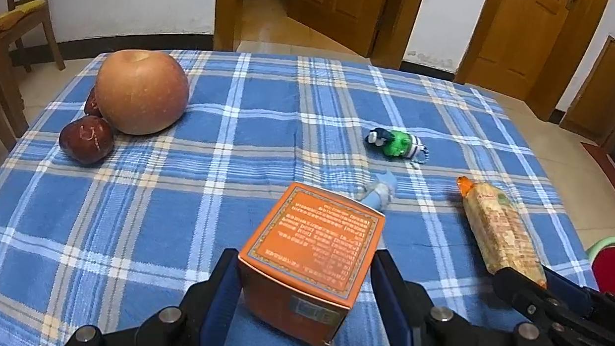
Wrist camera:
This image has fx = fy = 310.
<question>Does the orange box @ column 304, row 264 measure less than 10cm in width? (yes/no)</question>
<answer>yes</answer>
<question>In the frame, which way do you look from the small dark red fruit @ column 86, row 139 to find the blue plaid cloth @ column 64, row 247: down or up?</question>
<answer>down</answer>
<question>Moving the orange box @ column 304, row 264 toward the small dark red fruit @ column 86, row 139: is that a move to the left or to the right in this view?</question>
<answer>left</answer>
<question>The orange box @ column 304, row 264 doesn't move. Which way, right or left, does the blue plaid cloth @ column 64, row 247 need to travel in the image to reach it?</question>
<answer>right</answer>
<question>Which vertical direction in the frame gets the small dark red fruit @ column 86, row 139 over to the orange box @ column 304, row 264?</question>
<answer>down</answer>
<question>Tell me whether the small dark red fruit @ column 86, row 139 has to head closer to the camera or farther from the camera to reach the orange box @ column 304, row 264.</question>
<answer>closer</answer>
